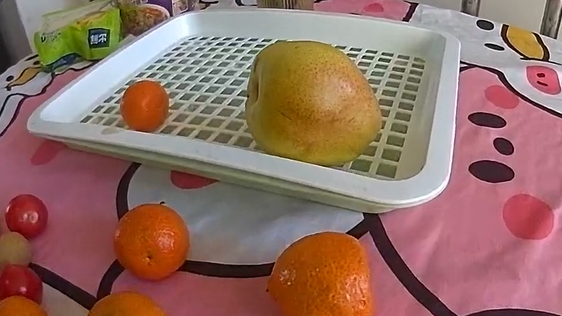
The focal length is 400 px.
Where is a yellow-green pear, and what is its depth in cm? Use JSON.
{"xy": [314, 100], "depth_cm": 18.9}
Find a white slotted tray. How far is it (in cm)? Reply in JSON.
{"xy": [433, 141], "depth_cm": 21.2}
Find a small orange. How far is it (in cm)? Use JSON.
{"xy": [145, 104], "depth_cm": 25.2}
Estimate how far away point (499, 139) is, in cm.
27.3
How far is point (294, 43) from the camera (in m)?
0.20
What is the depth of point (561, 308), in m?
0.17
